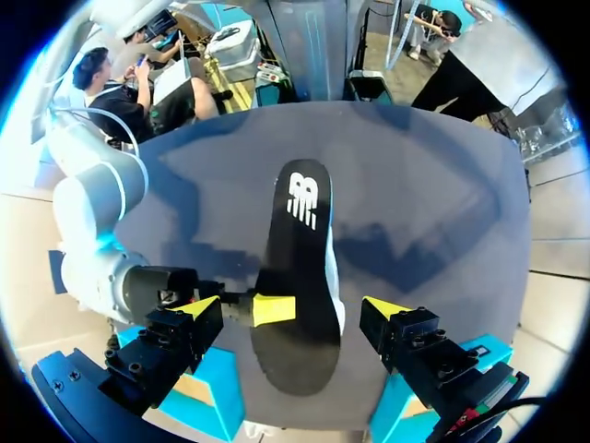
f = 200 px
Q1. Tell me how far into the scene point column 444, row 220 sits, measured from the camera. (in centimetres)
A1. 35.3

Q2. distance from point column 184, row 75 to point column 444, row 220 (centimetres)?
A2. 132.5

Q3. I'd like the distance from the camera to point column 184, row 75. (in centimetres)
A3. 72.0

Q4. From where this photo was taken, how far away is point column 177, row 319 (centimetres)?
A4. 6.9

Q5. Let me know the depth of point column 177, row 159. (in centimetres)
A5. 47.8

Q6. delta depth point column 298, row 68 vs point column 344, row 125 (centimetres)?
A6. 17.3

Q7. Range to point column 348, row 167 (centimetres)?
A7. 39.8

Q8. How long would a straight line from point column 344, row 125 to point column 177, row 159 be (centimetres)?
A8. 46.8

